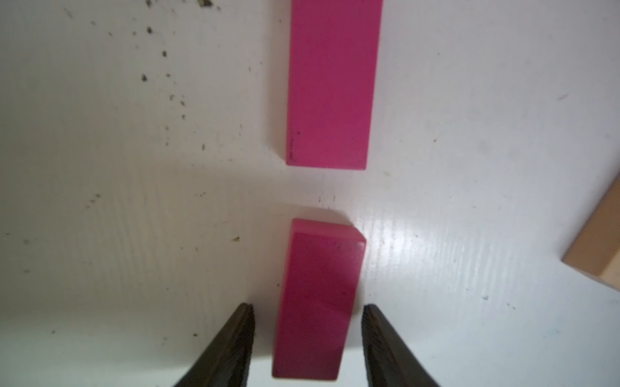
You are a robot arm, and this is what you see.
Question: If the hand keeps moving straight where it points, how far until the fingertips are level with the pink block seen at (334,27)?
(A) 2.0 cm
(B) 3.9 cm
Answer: (A)

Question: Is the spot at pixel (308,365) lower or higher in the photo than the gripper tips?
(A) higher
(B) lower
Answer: (B)

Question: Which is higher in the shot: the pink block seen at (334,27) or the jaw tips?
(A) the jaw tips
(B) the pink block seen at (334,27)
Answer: (B)

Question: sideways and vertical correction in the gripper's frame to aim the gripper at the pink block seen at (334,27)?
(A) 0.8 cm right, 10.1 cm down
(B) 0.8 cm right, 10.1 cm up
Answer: (B)

